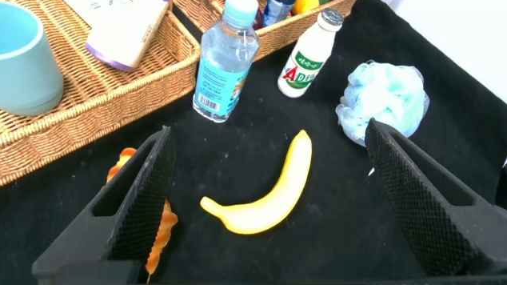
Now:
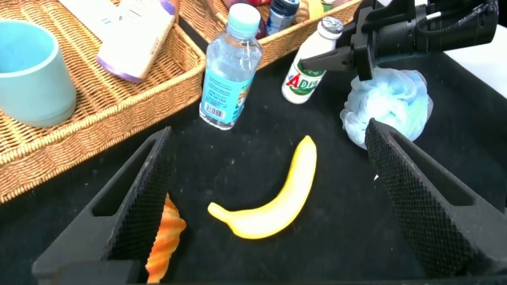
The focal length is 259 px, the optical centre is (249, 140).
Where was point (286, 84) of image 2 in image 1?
[283, 77]
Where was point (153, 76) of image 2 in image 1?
[146, 65]
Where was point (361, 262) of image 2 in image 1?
[354, 257]
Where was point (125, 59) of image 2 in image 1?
[116, 46]
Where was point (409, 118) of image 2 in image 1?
[405, 115]
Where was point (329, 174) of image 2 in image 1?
[324, 169]
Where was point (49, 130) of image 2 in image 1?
[34, 119]
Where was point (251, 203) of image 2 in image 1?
[245, 198]
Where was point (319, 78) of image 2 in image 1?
[316, 71]
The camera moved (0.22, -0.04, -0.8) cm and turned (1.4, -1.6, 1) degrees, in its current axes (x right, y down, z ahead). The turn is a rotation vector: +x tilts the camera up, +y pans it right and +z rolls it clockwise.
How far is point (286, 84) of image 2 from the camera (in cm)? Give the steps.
Same point in image 1: (283, 77)
Lens distortion: small
Without the rotation = (283, 77) rotated by (-1.4, 1.6, -1) degrees = (289, 83)
Disparity in x = 289 − 286 = 3 px, too small to triangulate
Estimated depth ≈ 42.8 cm
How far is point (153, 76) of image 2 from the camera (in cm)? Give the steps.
Same point in image 1: (146, 65)
Lens distortion: small
Without the rotation = (146, 65) rotated by (-1.4, 1.6, -1) degrees = (154, 74)
Disparity in y = 74 − 76 = -2 px, too small to triangulate
Estimated depth ≈ 39.5 cm
